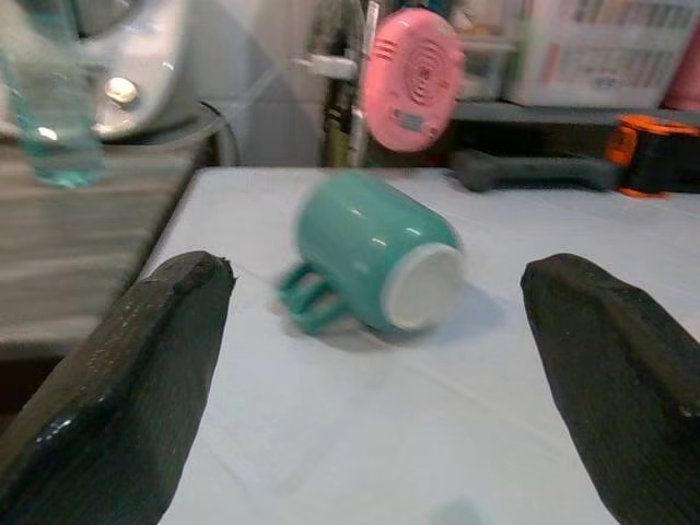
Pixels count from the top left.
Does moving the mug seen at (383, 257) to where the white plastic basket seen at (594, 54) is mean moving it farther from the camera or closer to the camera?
Farther

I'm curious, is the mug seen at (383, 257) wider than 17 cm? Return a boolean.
False

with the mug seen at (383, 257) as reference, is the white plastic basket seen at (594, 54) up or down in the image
Up

